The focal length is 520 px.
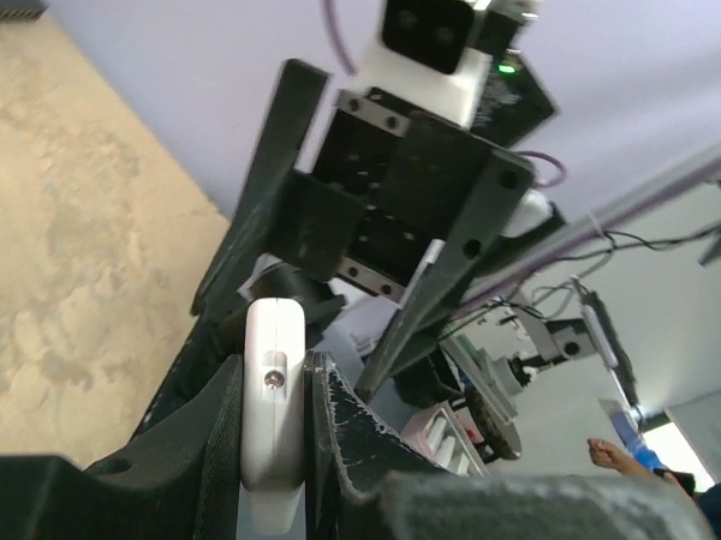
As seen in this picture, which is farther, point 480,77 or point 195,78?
point 195,78

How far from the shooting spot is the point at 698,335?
2804mm

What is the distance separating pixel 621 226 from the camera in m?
0.772

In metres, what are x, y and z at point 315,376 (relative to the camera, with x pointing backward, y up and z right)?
(-0.120, -0.025, -0.011)

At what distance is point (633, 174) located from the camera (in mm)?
757

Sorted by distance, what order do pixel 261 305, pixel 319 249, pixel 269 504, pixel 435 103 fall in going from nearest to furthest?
pixel 269 504, pixel 261 305, pixel 435 103, pixel 319 249

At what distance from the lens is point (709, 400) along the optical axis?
3.045 meters

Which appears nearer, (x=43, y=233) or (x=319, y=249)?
(x=319, y=249)

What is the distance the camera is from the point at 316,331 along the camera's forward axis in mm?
505

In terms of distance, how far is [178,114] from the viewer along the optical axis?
0.734 meters

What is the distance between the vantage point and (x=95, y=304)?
0.450 meters

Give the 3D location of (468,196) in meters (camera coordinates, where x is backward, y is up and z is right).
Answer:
(-0.238, 0.033, 0.047)

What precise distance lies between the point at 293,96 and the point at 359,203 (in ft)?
0.196

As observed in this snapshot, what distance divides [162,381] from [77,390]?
93mm

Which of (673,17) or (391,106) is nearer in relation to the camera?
(391,106)

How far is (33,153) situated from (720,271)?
292.6 cm

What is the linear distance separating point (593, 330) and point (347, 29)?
19.72 inches

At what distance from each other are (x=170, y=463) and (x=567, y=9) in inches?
28.94

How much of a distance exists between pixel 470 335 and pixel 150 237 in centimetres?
117.0

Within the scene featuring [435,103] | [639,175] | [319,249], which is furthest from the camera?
[639,175]

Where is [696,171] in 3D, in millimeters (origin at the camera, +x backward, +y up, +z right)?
(-728, 132, 444)

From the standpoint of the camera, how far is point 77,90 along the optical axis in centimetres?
60.1

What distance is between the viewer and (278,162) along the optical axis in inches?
9.11
